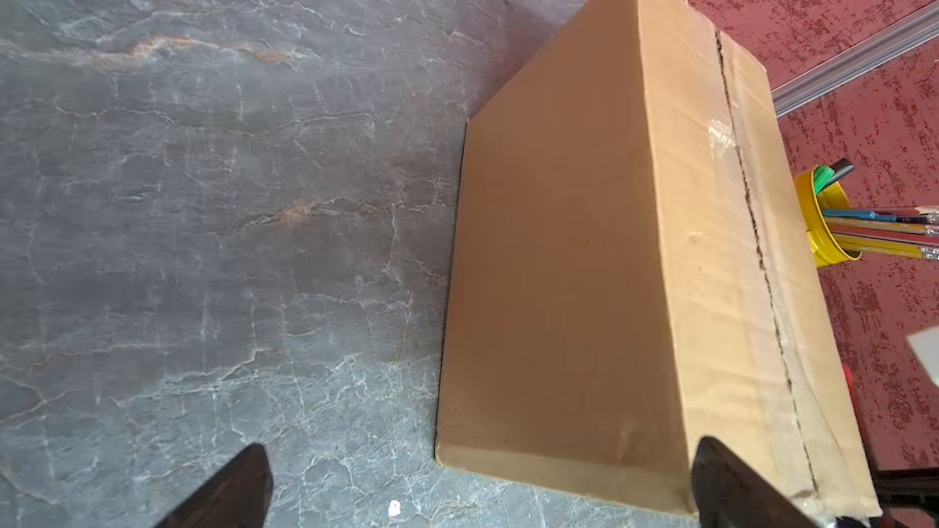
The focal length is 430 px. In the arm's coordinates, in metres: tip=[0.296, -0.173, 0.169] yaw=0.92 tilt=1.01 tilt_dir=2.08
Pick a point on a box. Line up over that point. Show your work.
Box: at (639, 325)
Spot straight below the gripper: (309, 446)
Error right in the picture ≈ 0.073 m
Error up in the picture ≈ 0.038 m
Picture right, in the arm's axes = (cos(yaw), sin(yaw)) = (cos(0.92), sin(0.92)) = (0.606, 0.796)
Picture up, in the arm's axes = (-sin(yaw), cos(yaw)) = (-0.796, 0.606)
Move = error right × picture right + error up × picture up = 0.073 × (0.606, 0.796) + 0.038 × (-0.796, 0.606) = (0.014, 0.081) m
Target = tip + move = (0.296, -0.173) + (0.014, 0.081) = (0.310, -0.092) m
Length of the move = √(0.014² + 0.081²) = 0.082 m
Lined up before moving (within 0.02 m)? 0.082 ≥ 0.02, so no
